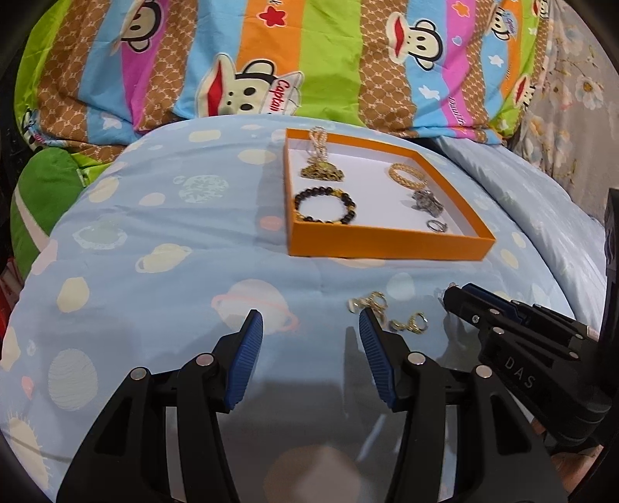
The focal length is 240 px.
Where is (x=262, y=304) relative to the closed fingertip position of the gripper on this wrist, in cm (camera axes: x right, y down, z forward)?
(-2.8, -0.2, 1.0)

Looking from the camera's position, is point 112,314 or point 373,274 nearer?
point 112,314

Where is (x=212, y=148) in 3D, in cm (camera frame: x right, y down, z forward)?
(-12.8, -13.6, 27.4)

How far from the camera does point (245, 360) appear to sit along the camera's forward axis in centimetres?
8.6

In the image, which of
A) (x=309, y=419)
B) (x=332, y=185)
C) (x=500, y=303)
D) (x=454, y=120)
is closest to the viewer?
(x=309, y=419)

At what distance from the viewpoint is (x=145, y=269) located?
5.54 inches

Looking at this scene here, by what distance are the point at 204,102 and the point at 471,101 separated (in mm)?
757

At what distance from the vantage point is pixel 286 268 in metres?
0.161

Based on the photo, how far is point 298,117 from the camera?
0.400 m

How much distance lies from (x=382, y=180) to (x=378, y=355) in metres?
0.246

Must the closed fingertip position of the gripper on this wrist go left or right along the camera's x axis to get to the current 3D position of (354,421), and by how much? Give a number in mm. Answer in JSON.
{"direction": "right", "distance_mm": 24}

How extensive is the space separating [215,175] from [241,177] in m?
0.030

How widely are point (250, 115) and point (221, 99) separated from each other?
0.246ft

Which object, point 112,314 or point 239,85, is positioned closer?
point 112,314

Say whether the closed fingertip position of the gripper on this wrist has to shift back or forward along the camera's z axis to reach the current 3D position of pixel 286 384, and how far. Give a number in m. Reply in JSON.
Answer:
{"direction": "back", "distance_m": 0.021}

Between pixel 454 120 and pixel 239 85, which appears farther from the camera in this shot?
pixel 454 120

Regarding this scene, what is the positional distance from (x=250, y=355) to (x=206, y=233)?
0.113 m

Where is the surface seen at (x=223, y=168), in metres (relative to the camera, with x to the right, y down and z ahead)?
(-0.097, -0.094, 0.245)

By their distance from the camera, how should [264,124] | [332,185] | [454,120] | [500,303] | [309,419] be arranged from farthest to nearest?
[454,120] > [264,124] > [332,185] > [500,303] > [309,419]

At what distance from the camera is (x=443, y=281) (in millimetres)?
175

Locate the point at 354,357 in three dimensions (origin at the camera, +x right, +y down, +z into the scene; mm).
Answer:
(26, 61, 126)

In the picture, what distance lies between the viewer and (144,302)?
0.124 m

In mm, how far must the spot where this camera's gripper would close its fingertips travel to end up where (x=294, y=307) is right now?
16

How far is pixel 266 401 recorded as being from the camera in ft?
0.334

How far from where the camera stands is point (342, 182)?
0.856ft

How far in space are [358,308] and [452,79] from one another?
74.3 cm

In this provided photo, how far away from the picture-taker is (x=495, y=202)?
1.137 feet
